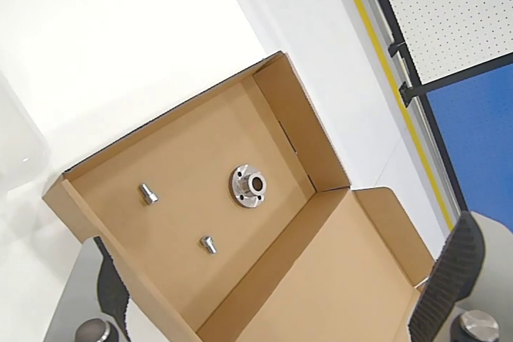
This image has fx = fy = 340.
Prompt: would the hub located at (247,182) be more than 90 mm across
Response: no

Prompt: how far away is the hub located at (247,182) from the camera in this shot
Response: 420 mm

